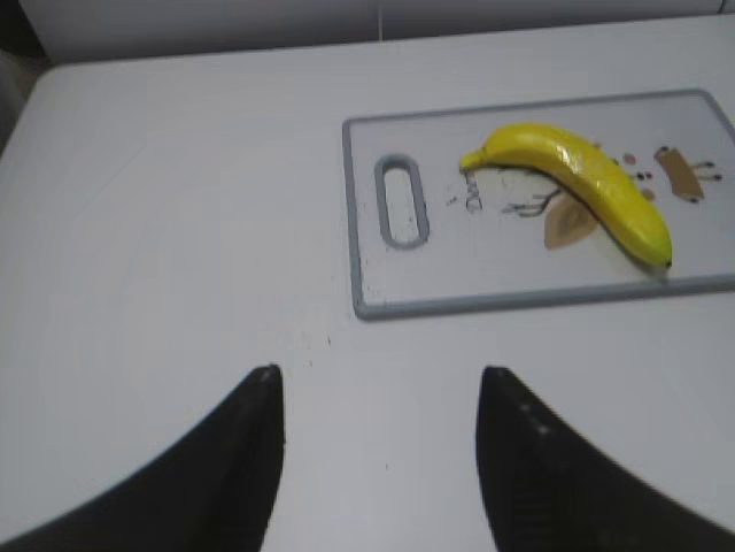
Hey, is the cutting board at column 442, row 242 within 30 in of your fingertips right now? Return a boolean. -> true
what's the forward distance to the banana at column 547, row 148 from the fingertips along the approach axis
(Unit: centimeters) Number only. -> 38.0
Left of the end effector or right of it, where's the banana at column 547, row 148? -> right
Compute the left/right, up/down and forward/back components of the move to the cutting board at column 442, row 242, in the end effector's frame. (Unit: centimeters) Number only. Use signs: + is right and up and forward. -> [5.6, -7.8, 34.3]
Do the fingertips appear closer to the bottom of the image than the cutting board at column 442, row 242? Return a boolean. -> true
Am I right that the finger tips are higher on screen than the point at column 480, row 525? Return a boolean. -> true
